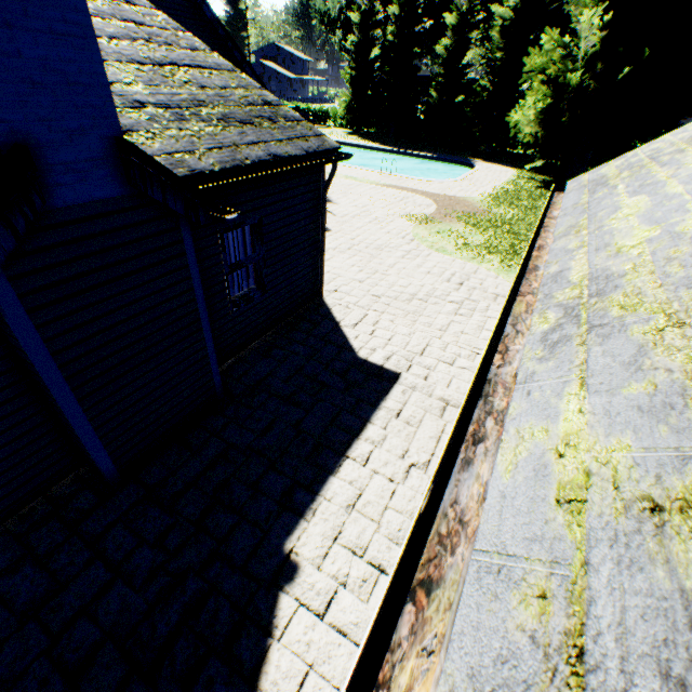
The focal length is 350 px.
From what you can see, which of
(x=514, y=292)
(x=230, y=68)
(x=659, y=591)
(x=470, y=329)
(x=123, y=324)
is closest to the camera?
(x=659, y=591)

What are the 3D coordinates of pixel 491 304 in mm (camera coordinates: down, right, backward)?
(-1143, 3993, -9500)

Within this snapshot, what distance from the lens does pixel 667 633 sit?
698mm

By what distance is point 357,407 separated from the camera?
615 cm

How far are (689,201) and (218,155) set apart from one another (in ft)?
17.2

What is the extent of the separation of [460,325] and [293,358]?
4.20 meters

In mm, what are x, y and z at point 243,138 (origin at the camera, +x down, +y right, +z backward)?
(-3245, -1601, -5422)

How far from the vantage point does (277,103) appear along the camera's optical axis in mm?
6414

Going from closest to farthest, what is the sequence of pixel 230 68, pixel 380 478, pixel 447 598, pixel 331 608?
1. pixel 447 598
2. pixel 331 608
3. pixel 380 478
4. pixel 230 68

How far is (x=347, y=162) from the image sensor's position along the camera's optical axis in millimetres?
33469

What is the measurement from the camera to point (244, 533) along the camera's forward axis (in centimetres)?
433

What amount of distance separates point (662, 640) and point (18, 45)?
4539 millimetres

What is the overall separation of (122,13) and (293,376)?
598 centimetres

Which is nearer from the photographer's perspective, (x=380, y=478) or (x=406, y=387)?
(x=380, y=478)

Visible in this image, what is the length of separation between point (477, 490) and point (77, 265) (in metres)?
3.99

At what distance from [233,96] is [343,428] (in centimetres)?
576

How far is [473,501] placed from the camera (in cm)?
141

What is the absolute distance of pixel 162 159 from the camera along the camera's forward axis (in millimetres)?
4312

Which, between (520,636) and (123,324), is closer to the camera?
(520,636)

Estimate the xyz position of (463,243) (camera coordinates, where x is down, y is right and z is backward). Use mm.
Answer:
(-3841, 4410, -13008)

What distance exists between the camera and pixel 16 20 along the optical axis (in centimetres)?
250

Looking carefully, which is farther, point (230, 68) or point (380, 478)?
point (230, 68)

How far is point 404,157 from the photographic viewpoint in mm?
30672
